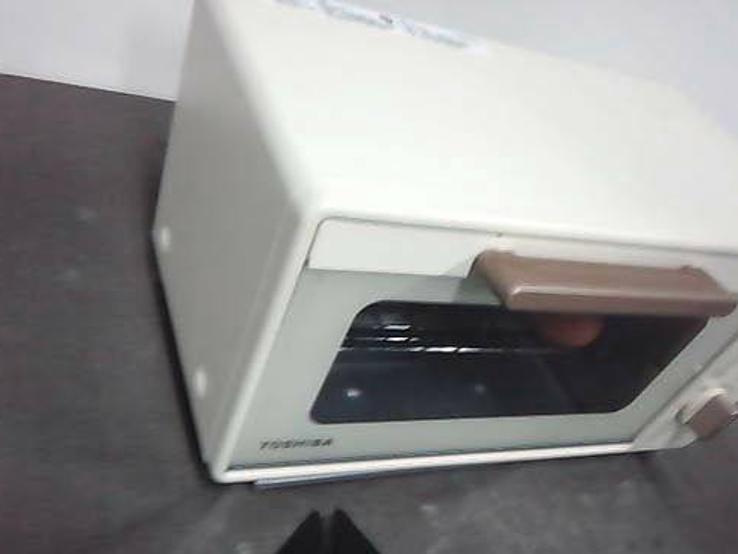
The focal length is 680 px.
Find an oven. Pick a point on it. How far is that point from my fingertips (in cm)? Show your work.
Where the fingertips would meet: pixel (334, 529), depth ≈ 12.3 cm
Oven: pixel (439, 227), depth ≈ 26.3 cm
Forward = object depth − fingertip depth = 26.3 − 12.3 = 14.0 cm
Right of the fingertips ≈ 4.1 cm
Down from the fingertips ≈ -8.2 cm
Total distance = √(forward² + right² + down²) = √(14.0² + 4.1² + (-8.2)²) = 16.7 cm
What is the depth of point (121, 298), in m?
0.472
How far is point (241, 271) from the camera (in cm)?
30.1
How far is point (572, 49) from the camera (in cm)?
72.2
